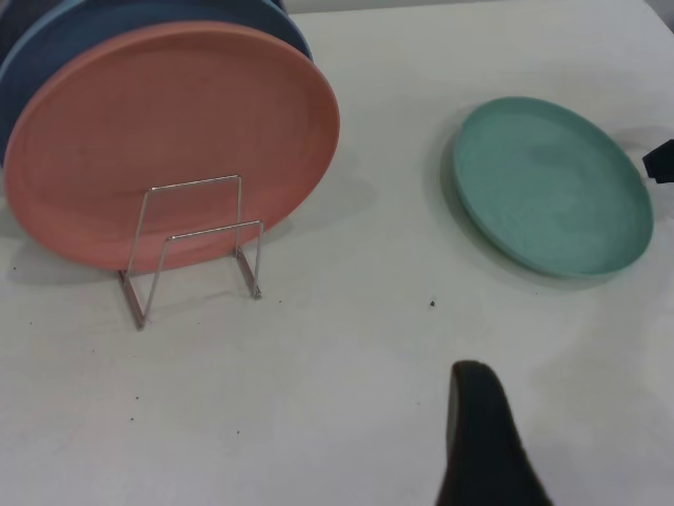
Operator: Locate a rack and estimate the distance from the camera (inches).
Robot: (214,230), 18.1 in
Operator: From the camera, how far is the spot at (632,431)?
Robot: Somewhere near 19.6 in.
